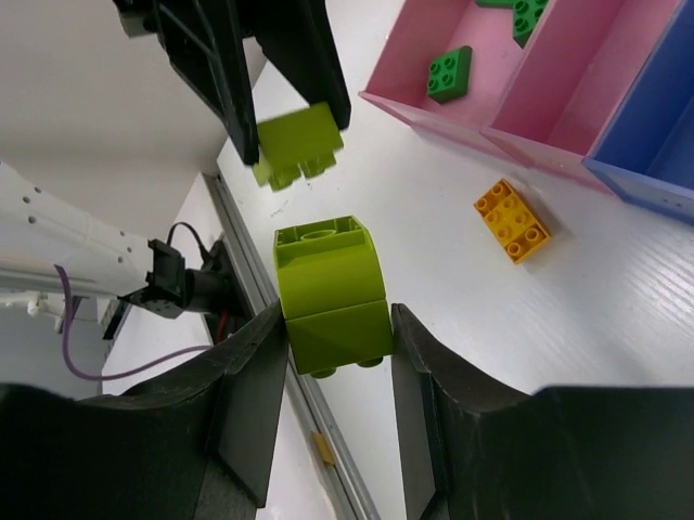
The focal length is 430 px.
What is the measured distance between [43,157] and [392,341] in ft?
2.560

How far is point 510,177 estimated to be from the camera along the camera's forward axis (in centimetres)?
34.5

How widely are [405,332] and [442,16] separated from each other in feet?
1.260

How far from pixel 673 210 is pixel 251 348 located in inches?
10.08

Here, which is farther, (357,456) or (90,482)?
(357,456)

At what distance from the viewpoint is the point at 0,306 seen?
1.327m

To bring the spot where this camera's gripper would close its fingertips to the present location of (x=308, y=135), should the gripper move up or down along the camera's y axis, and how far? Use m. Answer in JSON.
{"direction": "up", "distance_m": 0.065}

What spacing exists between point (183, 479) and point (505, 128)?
0.290 metres

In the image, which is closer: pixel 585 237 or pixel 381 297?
pixel 381 297

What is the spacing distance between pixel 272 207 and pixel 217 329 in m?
0.202

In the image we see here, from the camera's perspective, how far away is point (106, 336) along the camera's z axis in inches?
43.49

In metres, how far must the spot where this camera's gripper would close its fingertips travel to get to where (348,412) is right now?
0.306

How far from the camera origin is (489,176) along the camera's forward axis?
359mm

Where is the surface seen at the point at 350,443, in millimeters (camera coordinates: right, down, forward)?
(-6, 182, 412)

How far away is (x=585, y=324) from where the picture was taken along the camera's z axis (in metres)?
0.282

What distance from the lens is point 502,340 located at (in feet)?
1.055

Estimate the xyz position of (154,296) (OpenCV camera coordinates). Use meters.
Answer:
(-0.259, 0.050, 0.543)

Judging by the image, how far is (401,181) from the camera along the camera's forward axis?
0.432 m

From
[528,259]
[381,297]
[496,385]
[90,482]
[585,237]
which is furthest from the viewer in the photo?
[528,259]

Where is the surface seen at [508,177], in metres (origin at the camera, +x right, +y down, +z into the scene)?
(0.123, -0.065, 0.345)

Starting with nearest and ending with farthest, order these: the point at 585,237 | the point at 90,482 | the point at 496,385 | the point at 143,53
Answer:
the point at 90,482
the point at 496,385
the point at 585,237
the point at 143,53

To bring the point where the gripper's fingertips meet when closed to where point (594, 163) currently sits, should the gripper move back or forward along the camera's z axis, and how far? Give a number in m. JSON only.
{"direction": "forward", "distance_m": 0.076}

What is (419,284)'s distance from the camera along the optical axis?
39.0 cm

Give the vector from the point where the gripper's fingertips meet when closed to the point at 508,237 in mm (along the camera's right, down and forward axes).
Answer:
(118, -33, 165)

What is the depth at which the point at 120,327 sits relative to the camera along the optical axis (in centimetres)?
102.8

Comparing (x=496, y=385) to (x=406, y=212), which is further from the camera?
(x=406, y=212)

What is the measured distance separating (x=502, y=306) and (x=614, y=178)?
0.432 feet
